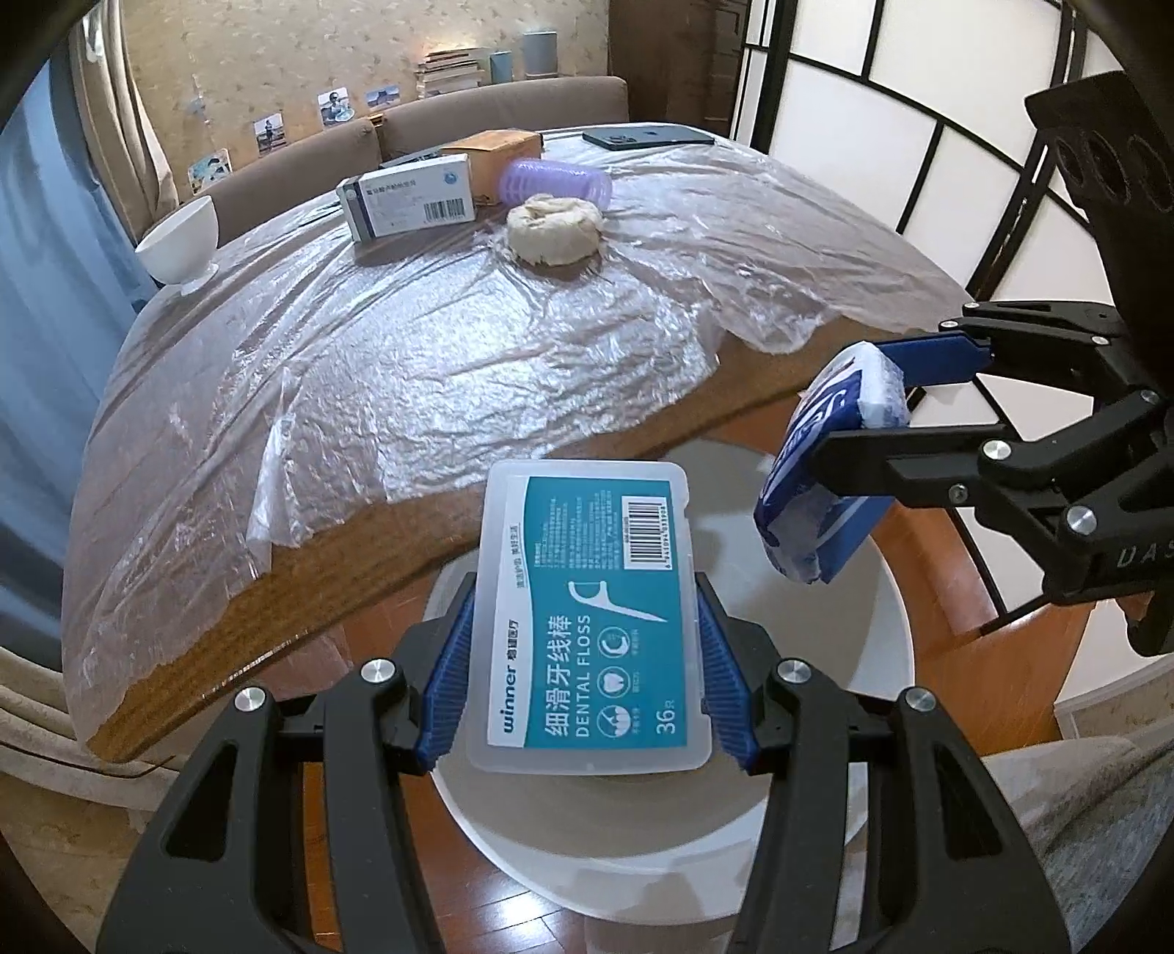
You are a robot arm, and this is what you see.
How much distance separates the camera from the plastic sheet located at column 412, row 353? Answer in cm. 18.4
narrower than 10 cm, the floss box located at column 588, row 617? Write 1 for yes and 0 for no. 1
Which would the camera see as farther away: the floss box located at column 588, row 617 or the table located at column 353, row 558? table
